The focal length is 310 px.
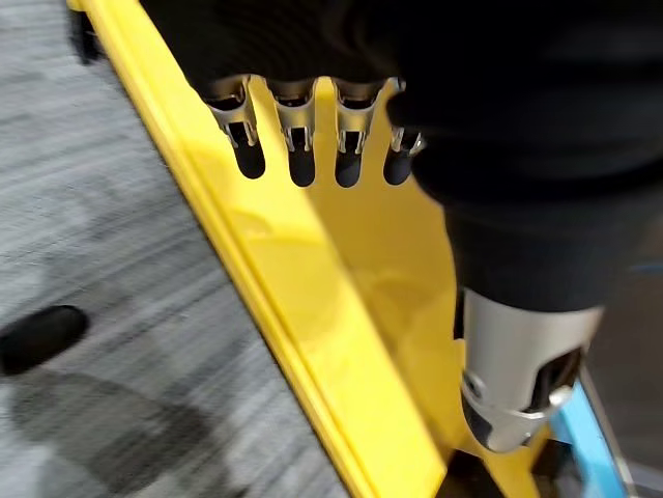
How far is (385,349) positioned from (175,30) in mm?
435

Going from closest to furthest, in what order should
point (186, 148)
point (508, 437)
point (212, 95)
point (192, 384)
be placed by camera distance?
1. point (508, 437)
2. point (212, 95)
3. point (186, 148)
4. point (192, 384)

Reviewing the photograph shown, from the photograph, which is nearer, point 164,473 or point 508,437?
point 508,437

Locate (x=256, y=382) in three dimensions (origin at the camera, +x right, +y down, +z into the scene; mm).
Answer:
(-149, 221, 550)

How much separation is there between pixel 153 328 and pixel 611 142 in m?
0.574

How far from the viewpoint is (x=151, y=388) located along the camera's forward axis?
1.549ft

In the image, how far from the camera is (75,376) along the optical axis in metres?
0.427

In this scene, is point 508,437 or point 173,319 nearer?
point 508,437

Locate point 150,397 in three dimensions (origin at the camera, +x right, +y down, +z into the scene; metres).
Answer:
(-0.286, 0.212, 0.469)

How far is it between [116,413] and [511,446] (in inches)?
21.66

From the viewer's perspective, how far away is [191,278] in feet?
1.744

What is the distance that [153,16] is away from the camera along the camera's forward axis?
0.198 ft

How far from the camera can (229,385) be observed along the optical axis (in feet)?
1.727

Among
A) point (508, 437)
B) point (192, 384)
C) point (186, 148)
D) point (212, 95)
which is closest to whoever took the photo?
point (508, 437)

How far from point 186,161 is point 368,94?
1.017ft

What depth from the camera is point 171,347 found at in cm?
49.8

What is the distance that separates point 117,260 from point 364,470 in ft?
1.539

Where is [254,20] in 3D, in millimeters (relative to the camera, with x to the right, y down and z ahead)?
(-15, -41, 54)

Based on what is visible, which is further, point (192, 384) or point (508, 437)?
point (192, 384)

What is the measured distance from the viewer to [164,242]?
1.711 feet

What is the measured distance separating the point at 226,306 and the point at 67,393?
235 mm

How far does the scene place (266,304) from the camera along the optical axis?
14.53 inches

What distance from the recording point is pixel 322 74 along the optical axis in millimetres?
64
